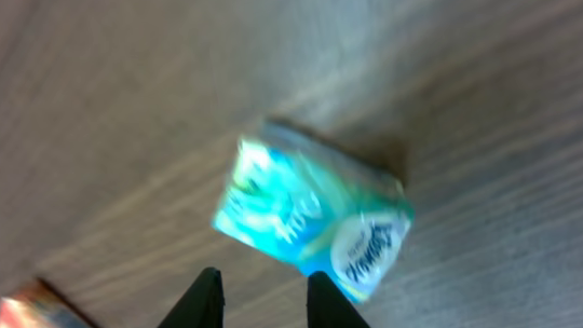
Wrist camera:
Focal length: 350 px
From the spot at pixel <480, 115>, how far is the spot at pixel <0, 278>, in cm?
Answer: Approximately 33.7 cm.
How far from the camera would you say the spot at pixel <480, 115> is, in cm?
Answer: About 13.7 cm.
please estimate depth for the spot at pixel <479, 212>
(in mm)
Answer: The camera is 148 mm from the spot at pixel <479, 212>.
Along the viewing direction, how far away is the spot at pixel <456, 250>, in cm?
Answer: 15.6 cm, roughly.
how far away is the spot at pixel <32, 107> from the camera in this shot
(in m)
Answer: Roughly 0.197 m.
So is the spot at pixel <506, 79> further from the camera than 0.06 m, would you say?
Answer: yes
